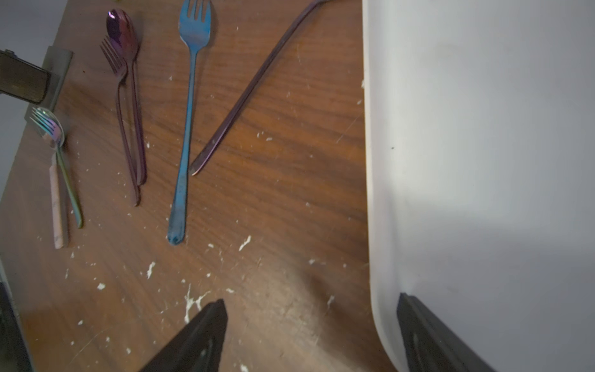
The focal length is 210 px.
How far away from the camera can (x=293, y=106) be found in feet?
0.479

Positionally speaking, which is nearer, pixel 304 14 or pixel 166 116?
pixel 304 14

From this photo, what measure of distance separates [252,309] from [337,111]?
0.126 metres

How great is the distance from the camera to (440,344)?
0.216ft

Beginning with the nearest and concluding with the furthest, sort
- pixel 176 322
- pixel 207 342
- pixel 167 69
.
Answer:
pixel 207 342 → pixel 176 322 → pixel 167 69

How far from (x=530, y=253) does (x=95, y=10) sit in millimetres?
596

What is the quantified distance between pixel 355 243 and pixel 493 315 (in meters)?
0.059

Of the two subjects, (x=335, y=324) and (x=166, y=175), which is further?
(x=166, y=175)

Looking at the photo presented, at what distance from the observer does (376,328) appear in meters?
0.102

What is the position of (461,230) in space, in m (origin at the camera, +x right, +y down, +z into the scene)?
(0.071, 0.018, 0.093)

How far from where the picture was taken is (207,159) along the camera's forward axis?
0.587 feet

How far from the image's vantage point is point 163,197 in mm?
201

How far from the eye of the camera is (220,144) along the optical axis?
0.175 metres

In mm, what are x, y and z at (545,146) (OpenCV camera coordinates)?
(100, -15, 86)

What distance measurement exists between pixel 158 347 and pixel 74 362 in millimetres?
151

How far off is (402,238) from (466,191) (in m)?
0.033

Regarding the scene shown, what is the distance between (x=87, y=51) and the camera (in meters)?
0.353

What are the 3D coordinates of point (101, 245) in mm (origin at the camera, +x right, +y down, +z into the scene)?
(-219, 62, 240)

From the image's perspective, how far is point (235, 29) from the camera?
7.41 inches

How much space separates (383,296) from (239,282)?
0.297ft

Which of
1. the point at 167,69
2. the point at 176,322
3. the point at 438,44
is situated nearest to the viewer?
the point at 438,44

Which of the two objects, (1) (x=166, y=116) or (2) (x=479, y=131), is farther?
(1) (x=166, y=116)

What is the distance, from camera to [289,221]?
132 millimetres
